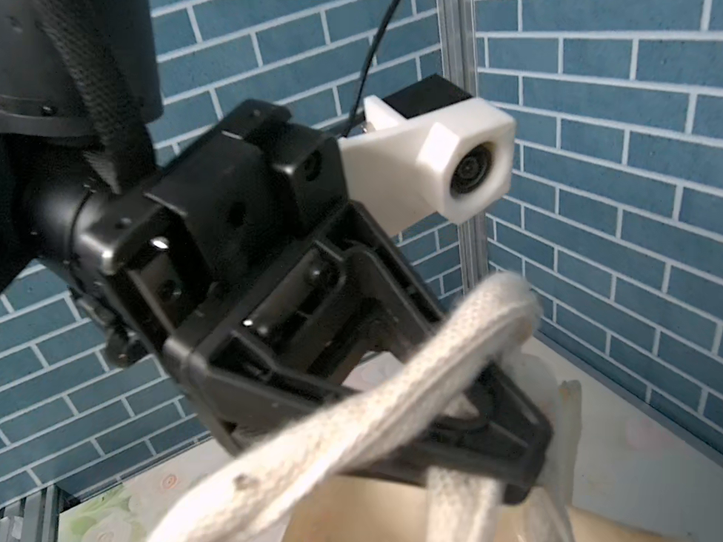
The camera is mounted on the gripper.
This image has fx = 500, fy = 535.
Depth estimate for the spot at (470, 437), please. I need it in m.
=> approximately 0.111 metres
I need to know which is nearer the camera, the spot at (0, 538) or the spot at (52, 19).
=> the spot at (52, 19)
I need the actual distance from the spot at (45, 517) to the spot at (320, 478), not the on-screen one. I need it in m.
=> approximately 0.724 metres
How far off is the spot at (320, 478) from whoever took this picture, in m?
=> approximately 0.100 metres
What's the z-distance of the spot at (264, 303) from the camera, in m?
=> approximately 0.121 metres
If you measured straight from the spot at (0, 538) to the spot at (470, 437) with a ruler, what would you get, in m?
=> approximately 0.767 metres
